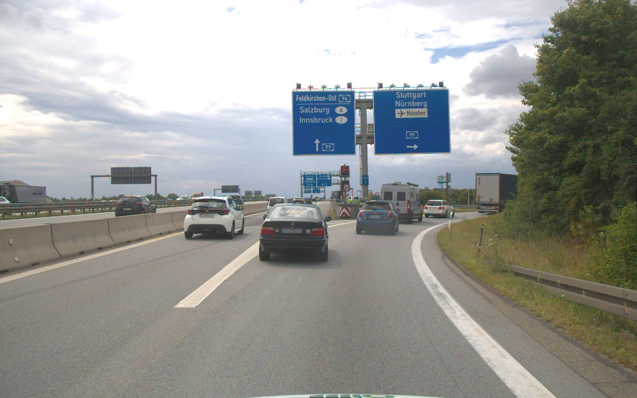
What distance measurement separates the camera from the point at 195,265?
12.0m

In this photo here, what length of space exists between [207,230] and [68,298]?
9.97m

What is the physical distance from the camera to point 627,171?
16287mm

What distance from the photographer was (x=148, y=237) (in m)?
19.3

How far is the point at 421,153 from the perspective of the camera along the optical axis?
48974 mm

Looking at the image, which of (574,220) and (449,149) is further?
(449,149)

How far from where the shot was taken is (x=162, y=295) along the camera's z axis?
329 inches

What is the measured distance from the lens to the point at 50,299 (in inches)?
312

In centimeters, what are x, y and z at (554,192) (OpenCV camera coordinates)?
(847, -10, 1966)

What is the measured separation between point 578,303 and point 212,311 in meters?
4.78

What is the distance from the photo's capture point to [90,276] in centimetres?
1034

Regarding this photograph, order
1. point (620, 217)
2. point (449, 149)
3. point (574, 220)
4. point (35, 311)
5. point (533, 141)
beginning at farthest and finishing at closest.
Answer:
1. point (449, 149)
2. point (533, 141)
3. point (574, 220)
4. point (620, 217)
5. point (35, 311)

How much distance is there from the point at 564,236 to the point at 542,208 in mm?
2861

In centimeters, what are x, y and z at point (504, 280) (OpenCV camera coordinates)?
(321, 144, 950)

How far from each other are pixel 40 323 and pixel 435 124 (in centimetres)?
4522

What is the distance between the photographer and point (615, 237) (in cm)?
1179

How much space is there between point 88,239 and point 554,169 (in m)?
15.9

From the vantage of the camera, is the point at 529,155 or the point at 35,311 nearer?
the point at 35,311

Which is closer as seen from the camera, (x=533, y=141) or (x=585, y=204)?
(x=585, y=204)

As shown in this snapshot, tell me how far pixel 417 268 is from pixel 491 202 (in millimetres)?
44581

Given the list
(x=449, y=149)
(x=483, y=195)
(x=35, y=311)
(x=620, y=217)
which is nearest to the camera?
(x=35, y=311)

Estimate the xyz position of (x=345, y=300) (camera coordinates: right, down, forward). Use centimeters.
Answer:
(33, 149, 801)

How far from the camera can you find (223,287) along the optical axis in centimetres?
907
